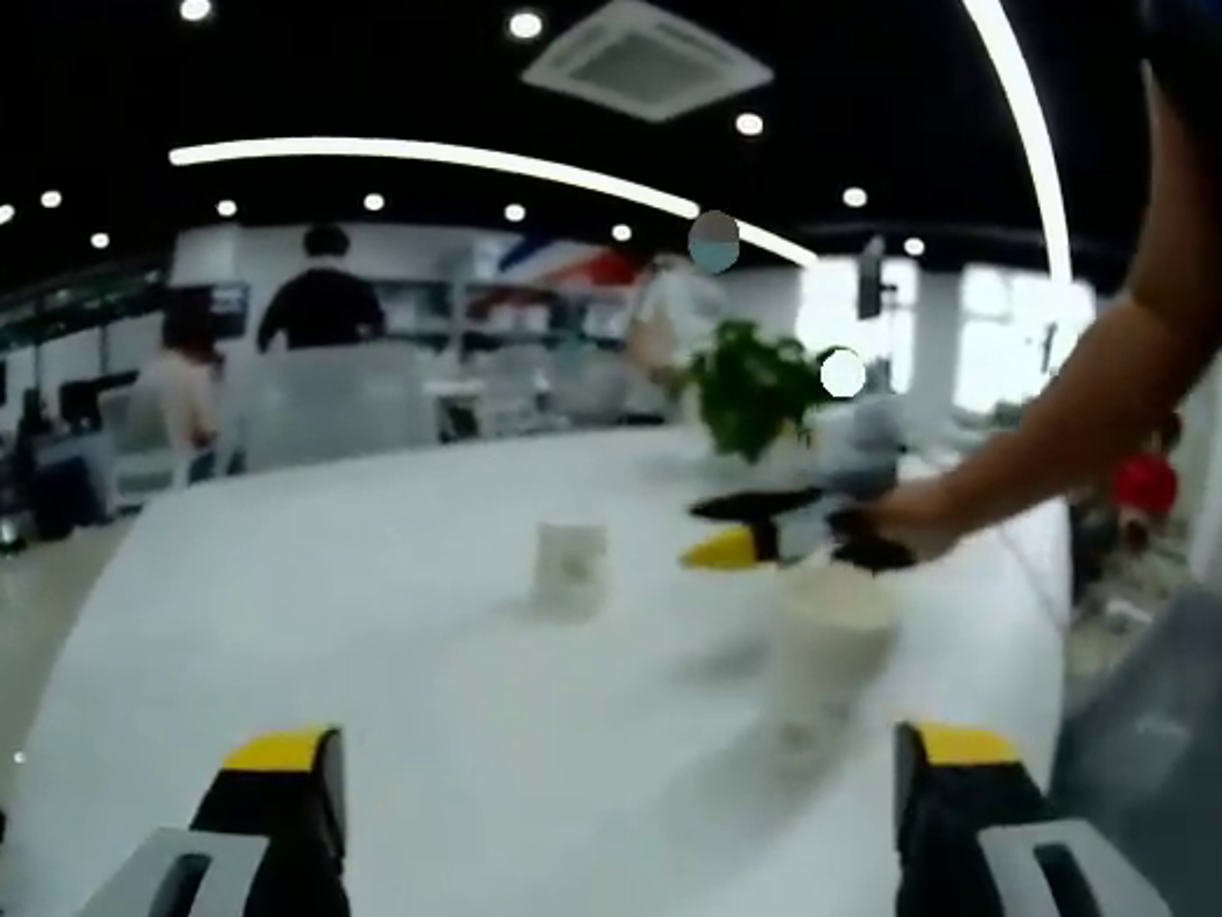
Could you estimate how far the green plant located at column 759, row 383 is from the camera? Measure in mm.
~736 mm
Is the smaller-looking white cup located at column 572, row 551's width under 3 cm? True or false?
false
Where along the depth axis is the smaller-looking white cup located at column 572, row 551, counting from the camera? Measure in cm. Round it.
~39 cm
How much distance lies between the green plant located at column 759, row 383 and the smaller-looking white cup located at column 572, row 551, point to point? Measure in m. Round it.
~0.50 m
